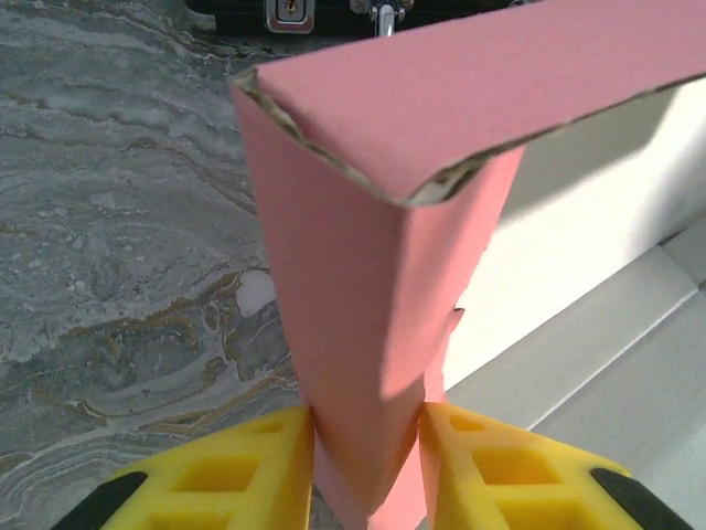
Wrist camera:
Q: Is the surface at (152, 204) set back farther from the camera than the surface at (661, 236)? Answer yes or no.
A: No.
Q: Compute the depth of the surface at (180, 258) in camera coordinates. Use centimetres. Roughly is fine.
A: 17 cm.
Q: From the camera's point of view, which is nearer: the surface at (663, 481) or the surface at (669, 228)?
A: The surface at (663, 481).
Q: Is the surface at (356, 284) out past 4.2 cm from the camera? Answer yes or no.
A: Yes.
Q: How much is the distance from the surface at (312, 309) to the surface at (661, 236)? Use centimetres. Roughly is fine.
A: 21 cm.
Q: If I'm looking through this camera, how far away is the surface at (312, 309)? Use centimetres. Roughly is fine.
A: 7 cm.
